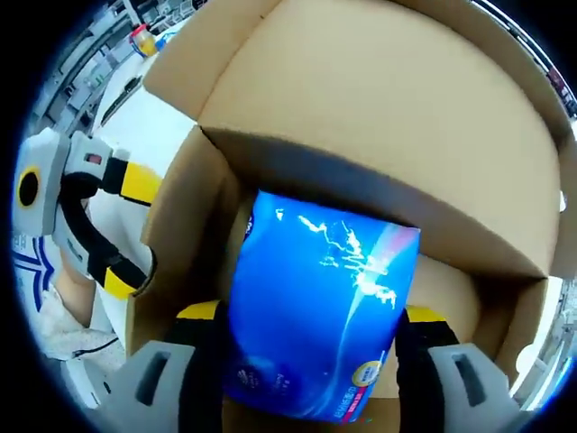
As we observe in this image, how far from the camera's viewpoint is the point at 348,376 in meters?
0.068

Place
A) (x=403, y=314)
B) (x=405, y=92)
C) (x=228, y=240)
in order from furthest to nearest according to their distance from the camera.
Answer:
(x=228, y=240), (x=403, y=314), (x=405, y=92)

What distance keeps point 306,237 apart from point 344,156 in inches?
1.49

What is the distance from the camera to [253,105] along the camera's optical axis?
6.6 centimetres

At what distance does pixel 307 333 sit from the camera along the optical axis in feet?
0.241

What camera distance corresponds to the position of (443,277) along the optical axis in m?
0.137

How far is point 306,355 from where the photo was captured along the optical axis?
72 mm

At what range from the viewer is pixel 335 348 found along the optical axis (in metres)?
0.072

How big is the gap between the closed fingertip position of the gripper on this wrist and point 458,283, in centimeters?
14.3

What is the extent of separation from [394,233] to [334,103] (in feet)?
0.212

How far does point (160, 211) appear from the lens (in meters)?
0.065

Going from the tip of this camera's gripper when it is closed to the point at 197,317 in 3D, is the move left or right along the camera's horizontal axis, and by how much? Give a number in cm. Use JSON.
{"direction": "left", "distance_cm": 6.6}

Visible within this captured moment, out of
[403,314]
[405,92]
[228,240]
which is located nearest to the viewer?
[405,92]

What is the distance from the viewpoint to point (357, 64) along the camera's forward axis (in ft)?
0.207

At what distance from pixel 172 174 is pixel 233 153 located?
0.111 ft

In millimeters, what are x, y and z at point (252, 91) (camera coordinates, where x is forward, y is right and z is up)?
(66, -22, 56)

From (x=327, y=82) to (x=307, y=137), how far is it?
0.029 m

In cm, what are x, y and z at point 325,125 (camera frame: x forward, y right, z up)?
(6.4, 0.8, 3.5)

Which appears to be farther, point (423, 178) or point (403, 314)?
point (403, 314)

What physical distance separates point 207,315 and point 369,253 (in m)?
0.086

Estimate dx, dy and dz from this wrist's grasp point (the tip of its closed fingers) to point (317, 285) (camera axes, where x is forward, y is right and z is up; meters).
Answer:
(-0.051, -0.006, 0.028)

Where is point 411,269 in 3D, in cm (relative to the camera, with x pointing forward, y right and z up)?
(8.2, 5.3, -2.5)

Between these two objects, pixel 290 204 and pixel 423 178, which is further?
pixel 290 204

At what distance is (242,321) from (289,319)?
0.075 feet

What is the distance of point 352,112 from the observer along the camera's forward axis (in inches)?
2.51

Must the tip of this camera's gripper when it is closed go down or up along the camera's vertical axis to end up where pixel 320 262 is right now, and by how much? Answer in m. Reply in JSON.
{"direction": "up", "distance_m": 0.037}
